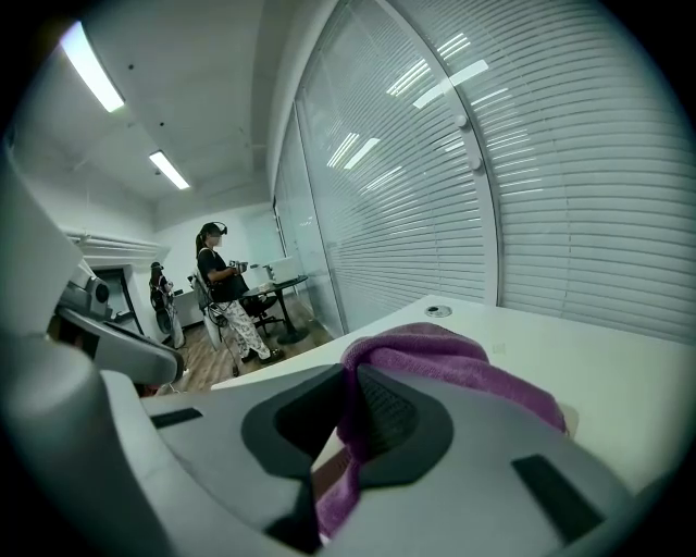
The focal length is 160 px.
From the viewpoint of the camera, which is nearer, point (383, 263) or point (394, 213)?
point (394, 213)

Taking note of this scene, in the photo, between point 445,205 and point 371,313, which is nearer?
point 445,205

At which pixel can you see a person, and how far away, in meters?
(223, 288), 1.473 meters

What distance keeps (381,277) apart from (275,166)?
2758 millimetres

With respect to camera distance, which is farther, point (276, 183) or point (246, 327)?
point (276, 183)

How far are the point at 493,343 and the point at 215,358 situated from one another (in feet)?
9.096

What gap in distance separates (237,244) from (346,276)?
12.602ft

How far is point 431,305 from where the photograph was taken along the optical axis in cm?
41.7

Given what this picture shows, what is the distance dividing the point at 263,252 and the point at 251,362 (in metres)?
3.005

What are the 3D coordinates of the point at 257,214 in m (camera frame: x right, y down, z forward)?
(-2.359, -1.736, 3.708)

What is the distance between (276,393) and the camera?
0.214ft

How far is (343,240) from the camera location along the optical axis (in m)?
0.980

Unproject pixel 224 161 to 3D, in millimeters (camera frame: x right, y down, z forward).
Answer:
(-2803, -2722, 2652)

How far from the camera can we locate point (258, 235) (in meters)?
3.789

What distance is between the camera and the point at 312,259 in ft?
5.495

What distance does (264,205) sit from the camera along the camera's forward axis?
3.753 meters

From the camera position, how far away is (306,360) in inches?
11.67

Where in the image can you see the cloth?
[458, 354]

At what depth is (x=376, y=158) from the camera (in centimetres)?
53.7
